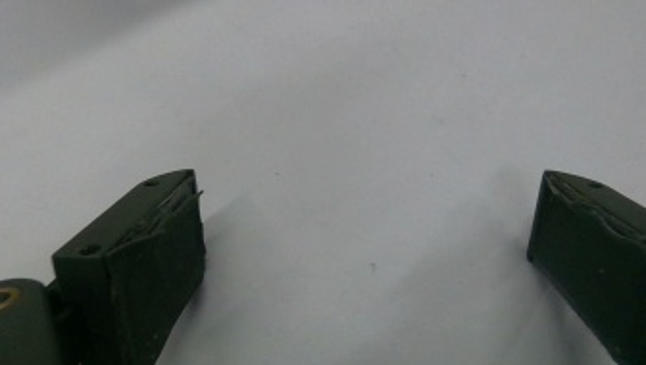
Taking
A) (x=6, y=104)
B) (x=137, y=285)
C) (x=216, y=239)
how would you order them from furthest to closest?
(x=6, y=104) → (x=216, y=239) → (x=137, y=285)

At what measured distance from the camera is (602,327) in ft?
0.225

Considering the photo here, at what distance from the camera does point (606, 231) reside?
67 millimetres

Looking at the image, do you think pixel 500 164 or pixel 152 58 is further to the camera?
pixel 152 58

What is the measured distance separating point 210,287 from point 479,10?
0.123m

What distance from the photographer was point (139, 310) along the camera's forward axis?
6.7 centimetres

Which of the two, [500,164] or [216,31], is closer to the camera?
[500,164]

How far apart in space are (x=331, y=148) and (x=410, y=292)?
0.146 feet

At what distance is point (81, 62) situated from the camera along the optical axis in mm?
133

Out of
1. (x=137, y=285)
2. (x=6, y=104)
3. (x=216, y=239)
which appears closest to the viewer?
(x=137, y=285)

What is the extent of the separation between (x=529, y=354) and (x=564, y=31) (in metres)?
0.106

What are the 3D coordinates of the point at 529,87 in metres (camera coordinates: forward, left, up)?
(0.126, -0.063, 0.029)

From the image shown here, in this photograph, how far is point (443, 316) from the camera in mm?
94

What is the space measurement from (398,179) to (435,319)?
0.122 feet

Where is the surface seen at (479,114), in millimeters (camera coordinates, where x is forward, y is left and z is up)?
(121, -46, 20)

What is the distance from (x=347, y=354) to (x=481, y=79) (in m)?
0.090

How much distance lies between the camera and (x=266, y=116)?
12.2cm

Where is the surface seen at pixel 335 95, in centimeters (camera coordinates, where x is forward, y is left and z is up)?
(12.5, -0.4, 2.6)

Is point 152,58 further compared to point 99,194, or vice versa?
point 152,58

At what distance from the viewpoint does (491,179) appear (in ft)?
0.364

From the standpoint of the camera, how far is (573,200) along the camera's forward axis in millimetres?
75

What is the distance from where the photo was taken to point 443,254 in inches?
3.98
